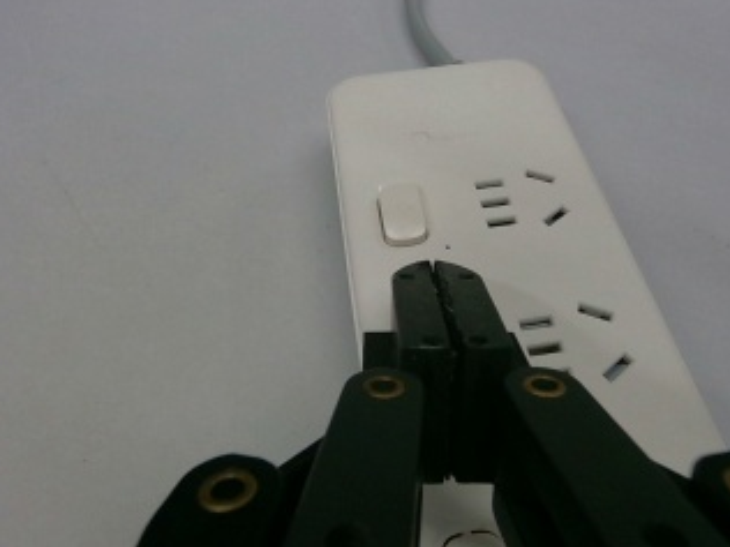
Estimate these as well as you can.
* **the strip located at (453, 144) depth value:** 14 centimetres
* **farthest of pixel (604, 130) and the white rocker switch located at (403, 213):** pixel (604, 130)
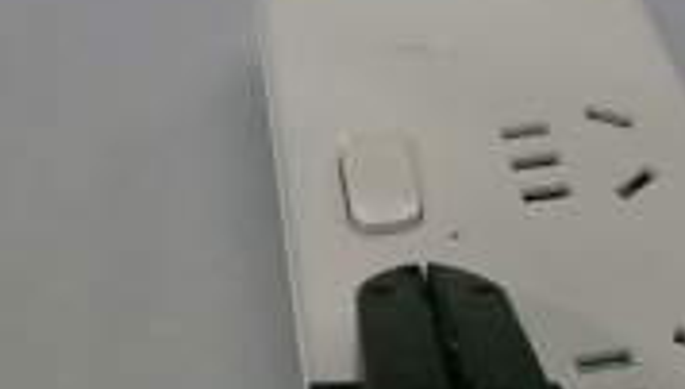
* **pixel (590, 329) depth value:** 11 centimetres
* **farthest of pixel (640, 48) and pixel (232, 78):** pixel (232, 78)
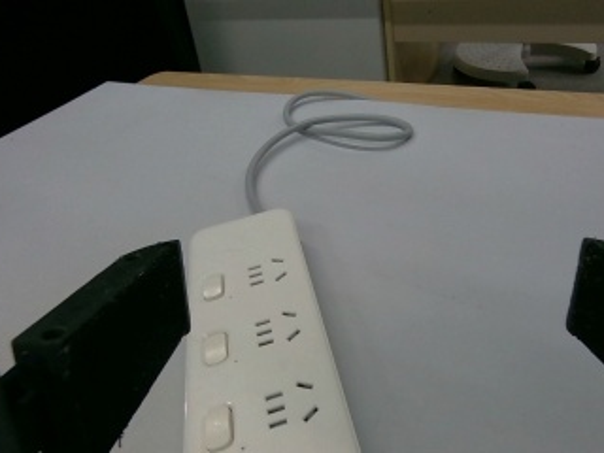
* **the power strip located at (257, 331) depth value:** 21 centimetres
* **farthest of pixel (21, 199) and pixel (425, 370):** pixel (21, 199)
